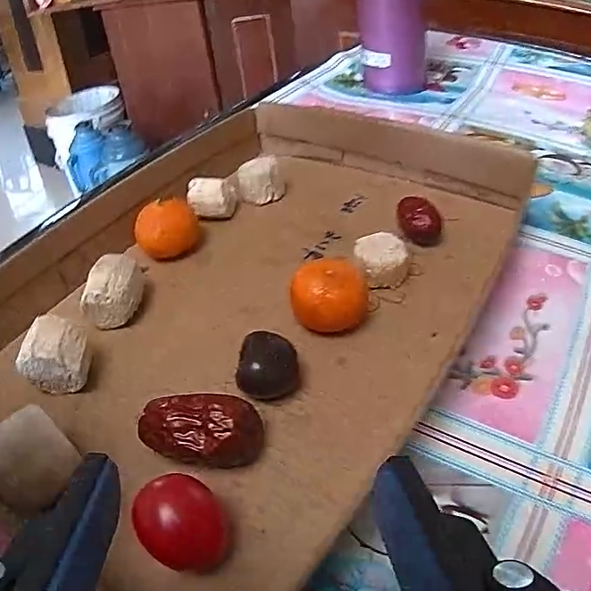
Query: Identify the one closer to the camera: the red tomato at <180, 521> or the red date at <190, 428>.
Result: The red tomato is closest.
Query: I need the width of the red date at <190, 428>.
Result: Probably around 2.4cm.
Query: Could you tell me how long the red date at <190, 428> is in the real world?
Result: I'd say 4.6cm.
